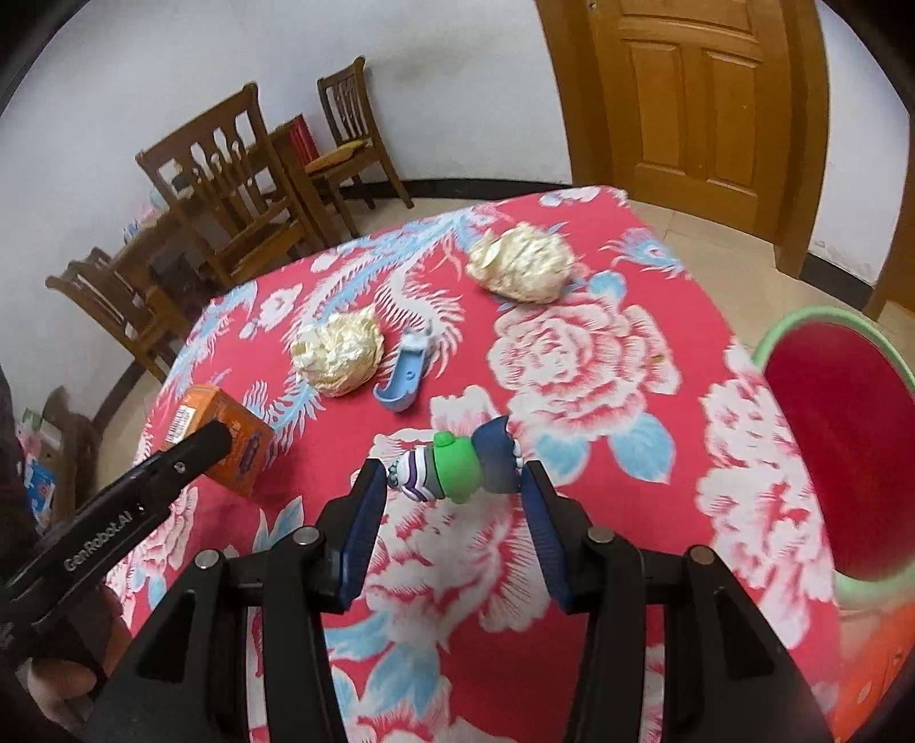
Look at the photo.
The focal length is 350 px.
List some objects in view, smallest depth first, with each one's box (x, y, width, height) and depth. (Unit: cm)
orange box: [162, 385, 112, 112], 16.1 cm
crumpled cream paper ball: [291, 306, 93, 91], 19.9 cm
crumpled cream paper ball: [466, 222, 108, 81], 20.4 cm
wooden chair: [136, 82, 175, 207], 93.0 cm
wooden chair: [305, 56, 108, 182], 135.9 cm

